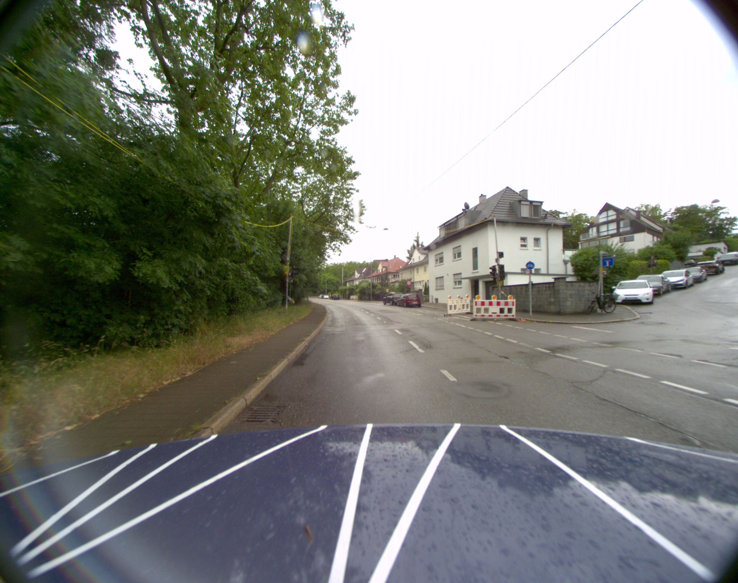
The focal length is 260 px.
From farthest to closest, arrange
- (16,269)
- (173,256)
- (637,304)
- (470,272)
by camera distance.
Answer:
(470,272) > (637,304) > (173,256) > (16,269)

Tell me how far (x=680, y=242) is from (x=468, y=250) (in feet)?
101

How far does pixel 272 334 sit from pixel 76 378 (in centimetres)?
620

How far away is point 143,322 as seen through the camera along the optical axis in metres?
5.78

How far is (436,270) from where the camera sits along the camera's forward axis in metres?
33.2

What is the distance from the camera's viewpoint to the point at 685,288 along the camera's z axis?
21735 mm

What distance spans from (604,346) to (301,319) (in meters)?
14.1

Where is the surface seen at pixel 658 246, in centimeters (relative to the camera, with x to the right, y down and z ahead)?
(3522, -590, 3166)

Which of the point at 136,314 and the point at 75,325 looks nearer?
the point at 75,325

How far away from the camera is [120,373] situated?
4.31 m

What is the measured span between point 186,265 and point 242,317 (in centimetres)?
624

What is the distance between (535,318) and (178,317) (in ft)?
49.6

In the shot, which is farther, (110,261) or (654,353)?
(654,353)

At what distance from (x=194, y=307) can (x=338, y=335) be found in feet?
16.9

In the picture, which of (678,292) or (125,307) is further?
(678,292)

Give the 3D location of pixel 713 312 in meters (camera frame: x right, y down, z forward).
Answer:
(16.79, 0.88, 12.69)

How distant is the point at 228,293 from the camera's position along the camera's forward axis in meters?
9.61

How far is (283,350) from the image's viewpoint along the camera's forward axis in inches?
290

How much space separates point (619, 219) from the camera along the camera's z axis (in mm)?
48740

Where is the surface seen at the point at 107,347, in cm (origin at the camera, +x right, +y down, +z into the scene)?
(-508, 103, 501)

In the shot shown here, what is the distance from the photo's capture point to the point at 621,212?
48475mm

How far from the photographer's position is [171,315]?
6161 mm

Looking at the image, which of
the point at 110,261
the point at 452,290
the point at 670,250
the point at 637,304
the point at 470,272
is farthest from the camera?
the point at 670,250
